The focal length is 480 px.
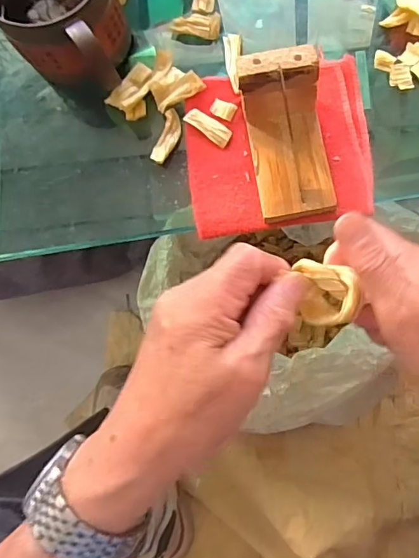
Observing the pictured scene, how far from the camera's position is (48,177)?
440 millimetres

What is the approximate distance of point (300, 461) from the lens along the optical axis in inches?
27.81

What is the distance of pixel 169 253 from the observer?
1.727 ft

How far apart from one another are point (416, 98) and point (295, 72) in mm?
404

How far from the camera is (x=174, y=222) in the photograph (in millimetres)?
421

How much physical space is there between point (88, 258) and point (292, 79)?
509 millimetres

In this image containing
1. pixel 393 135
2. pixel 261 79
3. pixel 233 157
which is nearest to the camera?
pixel 261 79

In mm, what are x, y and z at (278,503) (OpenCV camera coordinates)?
(103, 298, 693)

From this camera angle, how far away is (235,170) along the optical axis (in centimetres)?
40.7

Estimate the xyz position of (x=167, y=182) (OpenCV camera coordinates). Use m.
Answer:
(-0.032, -0.086, 0.422)

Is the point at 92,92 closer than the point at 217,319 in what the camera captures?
No

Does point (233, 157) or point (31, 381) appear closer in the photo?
point (233, 157)

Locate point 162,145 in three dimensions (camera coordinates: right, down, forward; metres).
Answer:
(-0.037, -0.118, 0.423)

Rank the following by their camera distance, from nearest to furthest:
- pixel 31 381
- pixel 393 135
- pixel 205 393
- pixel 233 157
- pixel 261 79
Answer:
pixel 205 393 → pixel 261 79 → pixel 233 157 → pixel 393 135 → pixel 31 381

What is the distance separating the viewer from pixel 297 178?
37.6 centimetres

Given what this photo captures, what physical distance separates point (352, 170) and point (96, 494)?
28.6 cm

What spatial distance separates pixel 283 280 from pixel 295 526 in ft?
1.70

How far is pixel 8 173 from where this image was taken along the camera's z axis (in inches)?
17.82

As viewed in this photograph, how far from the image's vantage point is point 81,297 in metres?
0.88

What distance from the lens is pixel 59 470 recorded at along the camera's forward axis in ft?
0.91

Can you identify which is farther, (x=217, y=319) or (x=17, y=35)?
(x=17, y=35)

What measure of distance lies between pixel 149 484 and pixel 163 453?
1.7cm

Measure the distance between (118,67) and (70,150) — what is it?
0.298ft
